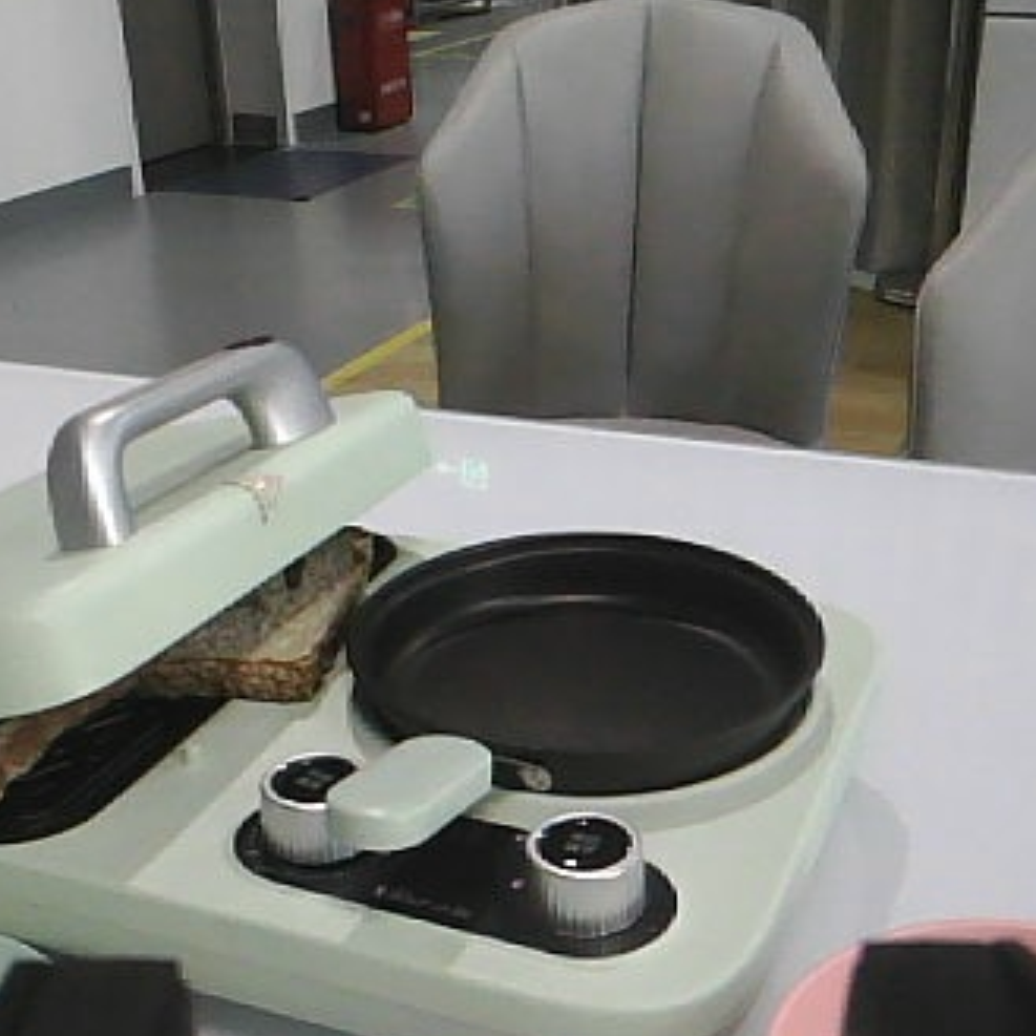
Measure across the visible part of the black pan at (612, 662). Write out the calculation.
True span ≈ 15.6 cm
Edge pixels: (351, 662), (820, 662)
Apparent span = 820 − 351 = 469 px
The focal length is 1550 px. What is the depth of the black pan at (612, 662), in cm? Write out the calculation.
Distance = focal length × true span ÷ apparent span = 1550 × 15.6 ÷ 469 = 51.6 cm
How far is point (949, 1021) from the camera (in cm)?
9.9
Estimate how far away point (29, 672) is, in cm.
43.4
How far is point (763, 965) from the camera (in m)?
0.42
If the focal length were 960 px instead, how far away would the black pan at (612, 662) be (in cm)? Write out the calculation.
Distance = focal length × true span ÷ apparent span = 960 × 15.6 ÷ 469 = 31.9 cm
